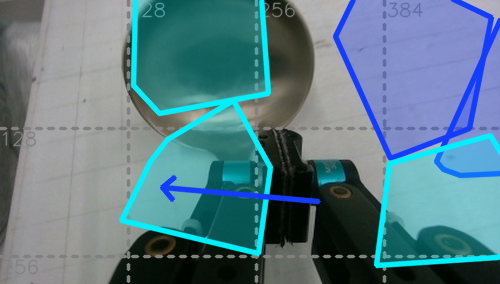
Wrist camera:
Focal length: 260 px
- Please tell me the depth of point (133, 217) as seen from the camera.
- 110 millimetres
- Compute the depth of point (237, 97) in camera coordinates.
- 105 millimetres
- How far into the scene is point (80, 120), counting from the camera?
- 130 millimetres
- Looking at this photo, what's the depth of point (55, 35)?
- 154 millimetres
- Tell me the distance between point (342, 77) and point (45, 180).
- 152 millimetres
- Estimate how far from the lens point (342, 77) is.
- 131 millimetres
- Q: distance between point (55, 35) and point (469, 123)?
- 229 millimetres
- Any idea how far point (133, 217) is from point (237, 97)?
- 67 millimetres
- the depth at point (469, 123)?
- 118 millimetres
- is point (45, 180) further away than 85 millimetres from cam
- yes
